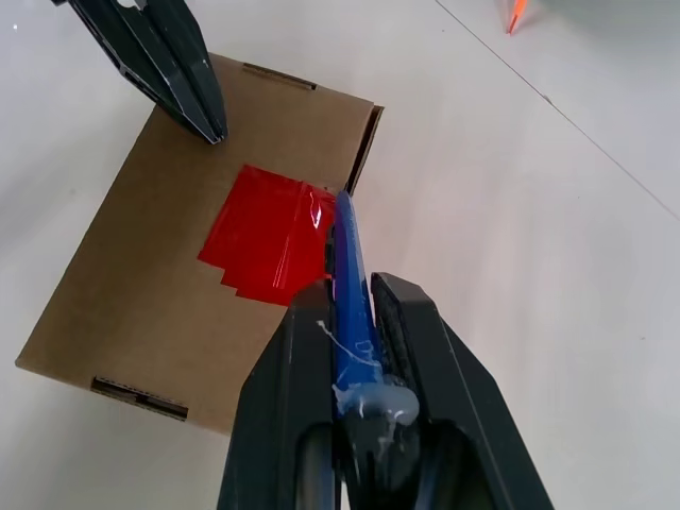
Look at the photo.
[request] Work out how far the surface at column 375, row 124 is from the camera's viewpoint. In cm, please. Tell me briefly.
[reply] It's 17.2 centimetres away.
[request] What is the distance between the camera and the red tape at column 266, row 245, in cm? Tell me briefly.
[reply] It's about 14.6 centimetres away.
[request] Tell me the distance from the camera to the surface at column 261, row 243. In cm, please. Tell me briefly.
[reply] Approximately 14.6 centimetres.
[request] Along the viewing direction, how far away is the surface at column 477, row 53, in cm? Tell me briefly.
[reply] About 28.0 centimetres.
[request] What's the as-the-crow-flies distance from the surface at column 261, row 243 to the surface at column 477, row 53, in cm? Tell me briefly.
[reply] I'd say 22.4 centimetres.
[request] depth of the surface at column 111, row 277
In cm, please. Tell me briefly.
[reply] Roughly 13.6 centimetres from the viewpoint.
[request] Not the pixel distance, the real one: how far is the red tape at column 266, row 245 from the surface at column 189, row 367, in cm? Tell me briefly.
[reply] It's about 4.6 centimetres.
